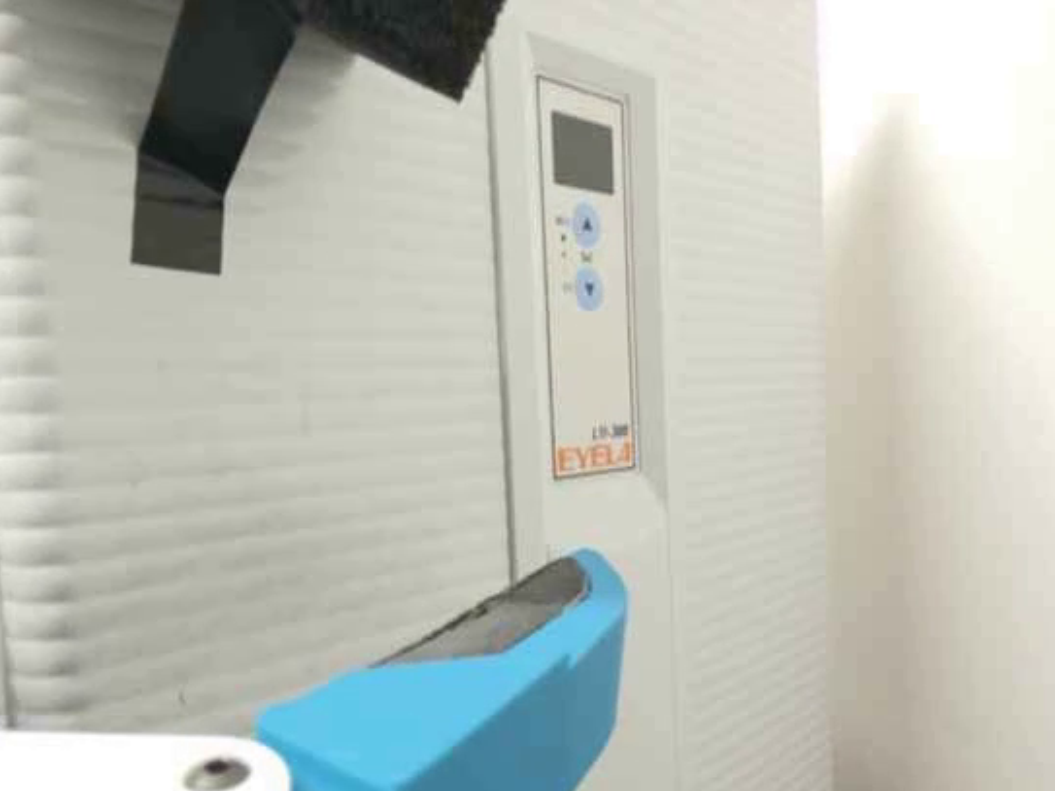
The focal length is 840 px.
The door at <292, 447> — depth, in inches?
approx. 7.1 inches
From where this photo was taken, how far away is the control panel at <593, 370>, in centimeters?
approx. 23.6 centimeters
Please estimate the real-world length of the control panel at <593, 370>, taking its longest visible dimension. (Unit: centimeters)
approx. 10.4 centimeters
